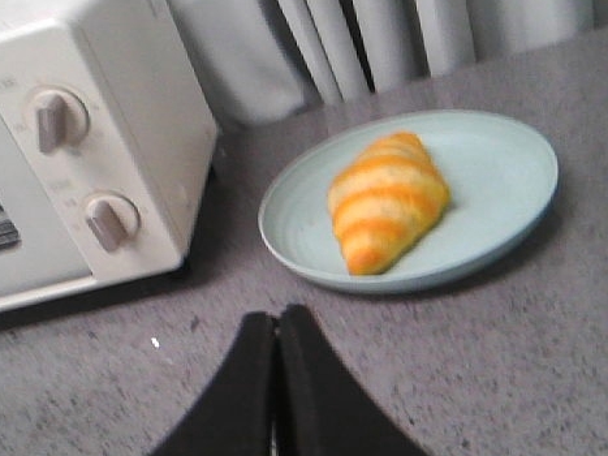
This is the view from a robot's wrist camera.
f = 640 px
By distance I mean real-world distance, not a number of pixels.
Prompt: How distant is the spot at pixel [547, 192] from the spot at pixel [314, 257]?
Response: approx. 15.1 centimetres

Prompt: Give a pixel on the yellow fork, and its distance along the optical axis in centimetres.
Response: I can't answer that: there isn't a yellow fork in the photo.

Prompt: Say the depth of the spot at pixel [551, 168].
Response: approx. 40.8 centimetres

